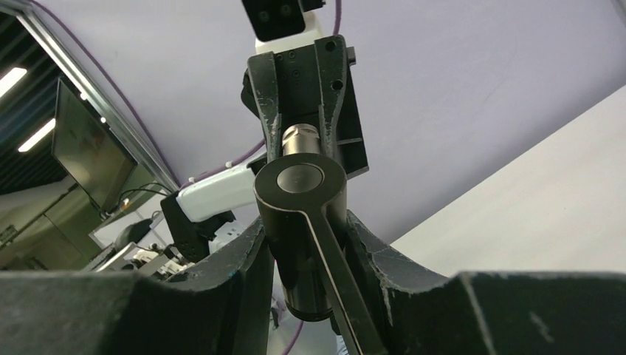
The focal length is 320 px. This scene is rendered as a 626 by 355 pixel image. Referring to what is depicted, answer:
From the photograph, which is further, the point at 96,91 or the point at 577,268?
the point at 96,91

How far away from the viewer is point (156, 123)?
74.9cm

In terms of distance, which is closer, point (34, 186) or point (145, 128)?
point (145, 128)

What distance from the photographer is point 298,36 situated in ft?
0.828

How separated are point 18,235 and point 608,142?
5.627 meters

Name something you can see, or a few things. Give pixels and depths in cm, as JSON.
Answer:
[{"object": "larger fitting", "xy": [299, 194], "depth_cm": 9.4}]

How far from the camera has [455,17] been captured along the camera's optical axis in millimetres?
670

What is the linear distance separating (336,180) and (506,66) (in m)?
0.759

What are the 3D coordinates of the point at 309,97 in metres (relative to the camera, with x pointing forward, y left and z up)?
(0.242, 0.001, 0.062)

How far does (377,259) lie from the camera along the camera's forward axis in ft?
0.284

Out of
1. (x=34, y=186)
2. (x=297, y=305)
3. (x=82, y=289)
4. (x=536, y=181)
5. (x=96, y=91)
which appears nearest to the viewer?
(x=82, y=289)

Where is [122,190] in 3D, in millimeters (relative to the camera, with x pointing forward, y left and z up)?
(705, 421, -26)

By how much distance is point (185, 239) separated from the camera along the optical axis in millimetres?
500

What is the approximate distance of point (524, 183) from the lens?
60.4 cm

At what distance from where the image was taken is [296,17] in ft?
0.799

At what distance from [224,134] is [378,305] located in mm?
722

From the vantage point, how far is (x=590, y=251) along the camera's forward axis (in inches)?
15.44

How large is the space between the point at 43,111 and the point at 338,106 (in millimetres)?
3939
